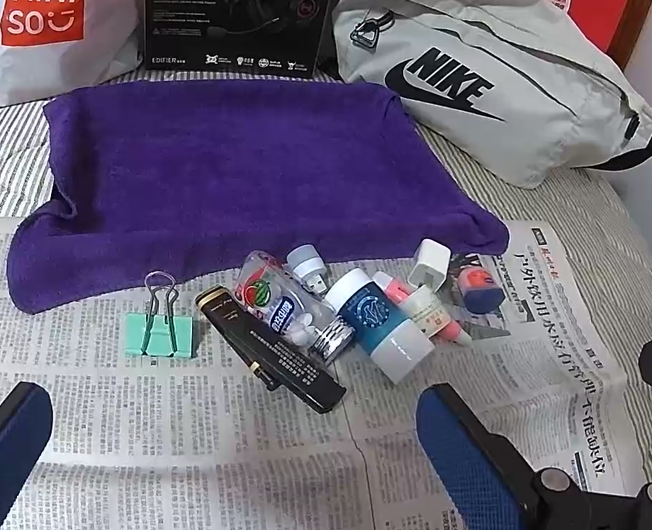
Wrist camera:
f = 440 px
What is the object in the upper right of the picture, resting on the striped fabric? A pale Nike bag
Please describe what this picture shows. A group of small containers and other items, including a binder clip, lies on newspaper in front of a purple cloth, with bags and a box behind and gripper fingers at the lower edges.
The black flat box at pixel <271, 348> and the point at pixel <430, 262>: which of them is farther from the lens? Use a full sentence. When the black flat box at pixel <271, 348> and the point at pixel <430, 262> are compared by camera distance, the farther is the point at pixel <430, 262>.
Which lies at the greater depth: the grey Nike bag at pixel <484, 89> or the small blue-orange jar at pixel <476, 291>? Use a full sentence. For the grey Nike bag at pixel <484, 89> versus the small blue-orange jar at pixel <476, 291>, the deeper object is the grey Nike bag.
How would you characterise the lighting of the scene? Fairly bright and even
